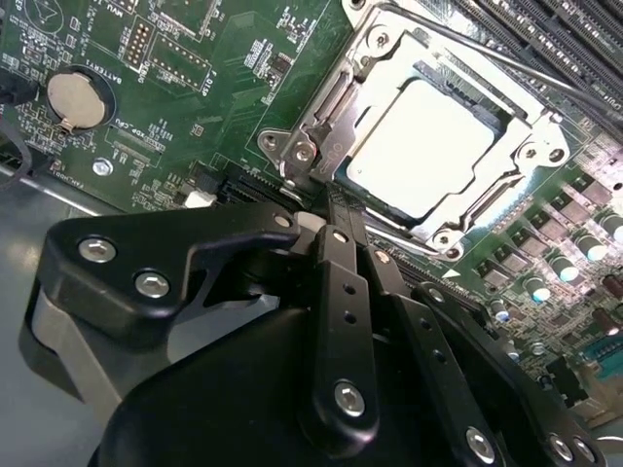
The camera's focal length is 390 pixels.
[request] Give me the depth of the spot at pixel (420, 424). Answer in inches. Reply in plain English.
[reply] From the lens, the spot at pixel (420, 424) is about 2.8 inches away.
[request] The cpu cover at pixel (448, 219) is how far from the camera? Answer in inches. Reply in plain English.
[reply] In camera coordinates, the cpu cover at pixel (448, 219) has a depth of 6.2 inches.
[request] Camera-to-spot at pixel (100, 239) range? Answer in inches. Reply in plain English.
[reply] Along the camera's viewing axis, the spot at pixel (100, 239) is 2.9 inches out.
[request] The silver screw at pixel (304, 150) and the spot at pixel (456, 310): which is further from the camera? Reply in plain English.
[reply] Between the silver screw at pixel (304, 150) and the spot at pixel (456, 310), the object deeper in the scene is the silver screw at pixel (304, 150).
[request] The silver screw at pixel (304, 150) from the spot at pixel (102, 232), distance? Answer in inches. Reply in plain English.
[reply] Between the silver screw at pixel (304, 150) and the spot at pixel (102, 232), the distance is 3.3 inches.
